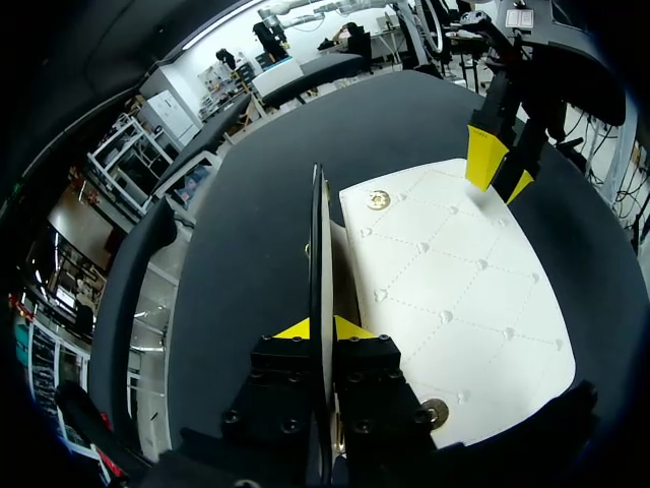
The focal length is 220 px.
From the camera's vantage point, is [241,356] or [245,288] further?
[245,288]

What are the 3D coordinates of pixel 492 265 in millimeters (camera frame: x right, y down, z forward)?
(105, 15, 104)

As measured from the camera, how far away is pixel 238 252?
307 mm

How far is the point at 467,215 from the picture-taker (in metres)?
0.130

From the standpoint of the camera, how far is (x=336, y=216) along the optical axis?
26.1 cm

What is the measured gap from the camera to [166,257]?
7.345ft

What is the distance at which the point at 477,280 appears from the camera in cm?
10.4

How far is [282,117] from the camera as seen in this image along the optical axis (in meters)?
0.614

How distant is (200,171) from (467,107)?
412.2cm

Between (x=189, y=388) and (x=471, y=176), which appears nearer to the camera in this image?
(x=471, y=176)

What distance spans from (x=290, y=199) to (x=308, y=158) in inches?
4.17

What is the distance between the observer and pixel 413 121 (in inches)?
12.38

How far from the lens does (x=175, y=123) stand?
3441 millimetres

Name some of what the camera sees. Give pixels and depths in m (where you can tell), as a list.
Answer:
- bag (456, 295): 0.105 m
- round gold stud (379, 198)

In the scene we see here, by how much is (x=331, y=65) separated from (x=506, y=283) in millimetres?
1466

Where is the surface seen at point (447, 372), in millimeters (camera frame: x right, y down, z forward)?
(64, 68, 83)

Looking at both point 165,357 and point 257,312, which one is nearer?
point 257,312

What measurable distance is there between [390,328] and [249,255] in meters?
0.231
